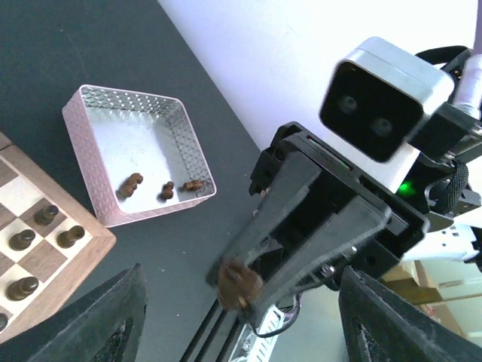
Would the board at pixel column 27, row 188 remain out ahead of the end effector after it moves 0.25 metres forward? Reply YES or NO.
NO.
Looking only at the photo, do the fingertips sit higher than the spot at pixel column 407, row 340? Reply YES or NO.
YES.
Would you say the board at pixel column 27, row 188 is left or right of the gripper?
Left.
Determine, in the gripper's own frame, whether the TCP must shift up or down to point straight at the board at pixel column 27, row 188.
Down.
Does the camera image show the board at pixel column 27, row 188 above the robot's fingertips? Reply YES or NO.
YES.
